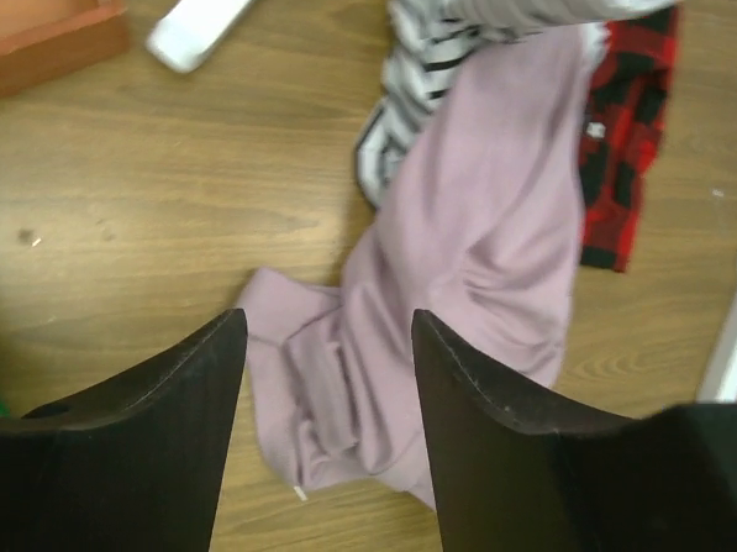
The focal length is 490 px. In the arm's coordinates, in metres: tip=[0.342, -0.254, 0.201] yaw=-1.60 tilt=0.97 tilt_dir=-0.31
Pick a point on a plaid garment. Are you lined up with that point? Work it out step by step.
Plaid garment: pixel (630, 89)
Going straight down, the gripper lands at: (231, 300)
Error right in the picture ≈ 0.335 m
Error up in the picture ≈ 0.181 m
Picture right, in the arm's axes = (cos(yaw), sin(yaw)) = (cos(-1.60), sin(-1.60)) = (-0.029, -1.000)
Picture up, in the arm's axes = (-sin(yaw), cos(yaw)) = (1.000, -0.029)
Move = error right * picture right + error up * picture up = 0.335 * (-0.029, -1.000) + 0.181 * (1.000, -0.029) = (0.171, -0.340) m
New position = tip + move = (0.342, -0.254) + (0.171, -0.340) = (0.513, -0.594) m
Distance to move = sqrt(0.171^2 + (-0.340)^2) = 0.381 m
Lined up (within 0.02 m)? 0.381 >= 0.02, so no
